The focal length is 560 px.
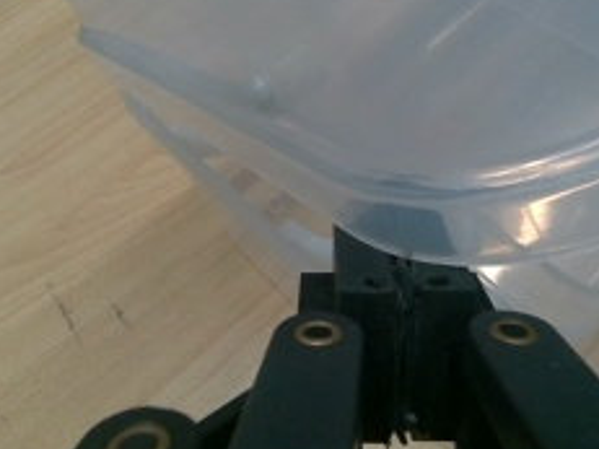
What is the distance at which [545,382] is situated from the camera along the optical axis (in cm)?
6.2

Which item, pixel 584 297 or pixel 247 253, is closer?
pixel 584 297

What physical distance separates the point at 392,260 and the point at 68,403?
206 mm

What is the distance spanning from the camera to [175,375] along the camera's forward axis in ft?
0.811

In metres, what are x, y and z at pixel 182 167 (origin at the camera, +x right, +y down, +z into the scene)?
(-0.060, -0.030, 0.292)

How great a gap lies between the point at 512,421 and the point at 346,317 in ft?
0.084

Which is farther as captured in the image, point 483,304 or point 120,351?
point 120,351

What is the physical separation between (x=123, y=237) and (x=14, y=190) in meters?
0.074

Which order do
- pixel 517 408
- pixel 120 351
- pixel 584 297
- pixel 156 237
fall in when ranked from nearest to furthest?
pixel 517 408
pixel 584 297
pixel 120 351
pixel 156 237

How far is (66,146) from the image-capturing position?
0.317 meters

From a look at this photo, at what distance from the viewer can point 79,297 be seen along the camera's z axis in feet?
0.893

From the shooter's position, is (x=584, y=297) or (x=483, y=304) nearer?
(x=483, y=304)

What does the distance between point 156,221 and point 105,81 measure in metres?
0.108

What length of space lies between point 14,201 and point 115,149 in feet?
0.194

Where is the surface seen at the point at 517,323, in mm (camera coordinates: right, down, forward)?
(29, 13, 74)

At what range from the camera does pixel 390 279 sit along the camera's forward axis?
85 mm

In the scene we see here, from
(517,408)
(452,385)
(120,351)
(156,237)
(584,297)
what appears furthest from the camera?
(156,237)

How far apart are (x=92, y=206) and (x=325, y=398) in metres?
0.260

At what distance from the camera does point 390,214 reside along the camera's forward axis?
0.395 feet

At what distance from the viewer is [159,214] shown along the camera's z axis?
11.30 inches

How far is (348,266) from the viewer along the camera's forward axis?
90mm

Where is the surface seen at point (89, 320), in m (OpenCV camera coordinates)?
(-0.097, 0.044, 0.266)

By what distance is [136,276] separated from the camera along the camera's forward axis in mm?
272
